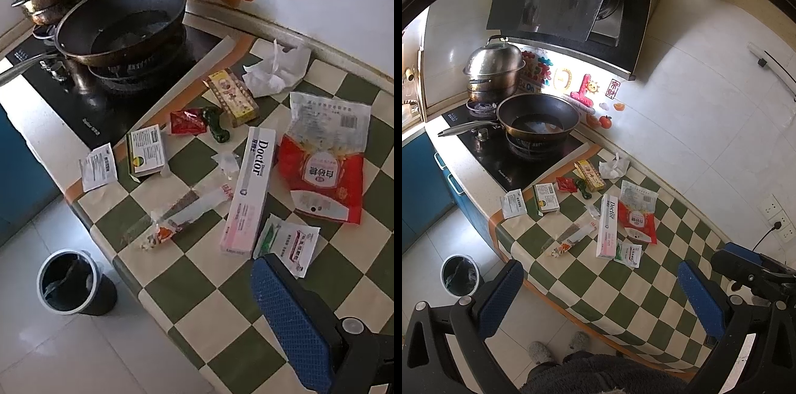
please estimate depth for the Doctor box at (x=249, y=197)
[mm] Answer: 491
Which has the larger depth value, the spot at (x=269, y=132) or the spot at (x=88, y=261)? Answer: spot at (x=88, y=261)
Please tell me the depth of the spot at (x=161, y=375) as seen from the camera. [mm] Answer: 1084
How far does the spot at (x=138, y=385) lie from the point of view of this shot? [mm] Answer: 1073
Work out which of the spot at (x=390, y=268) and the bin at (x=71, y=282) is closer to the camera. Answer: spot at (x=390, y=268)
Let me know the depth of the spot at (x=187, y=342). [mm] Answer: 441
